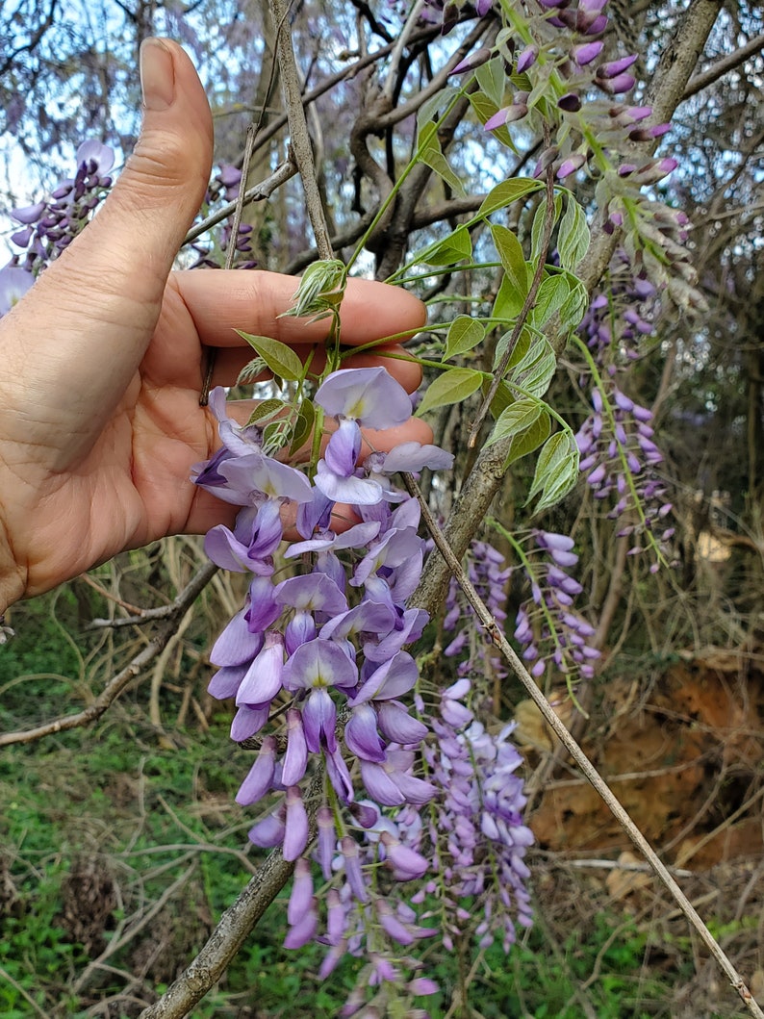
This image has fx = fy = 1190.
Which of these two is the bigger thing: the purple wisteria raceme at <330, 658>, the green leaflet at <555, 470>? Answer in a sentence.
By real-world size, the winner out of the purple wisteria raceme at <330, 658> and the green leaflet at <555, 470> is the purple wisteria raceme.
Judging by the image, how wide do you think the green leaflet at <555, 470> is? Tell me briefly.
In reality, the green leaflet at <555, 470> is 0.012 m wide.
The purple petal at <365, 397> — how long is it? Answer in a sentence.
The overall length of the purple petal at <365, 397> works out to 0.027 m.
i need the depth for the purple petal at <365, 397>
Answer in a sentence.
The distance from the camera to the purple petal at <365, 397> is 0.340 m.
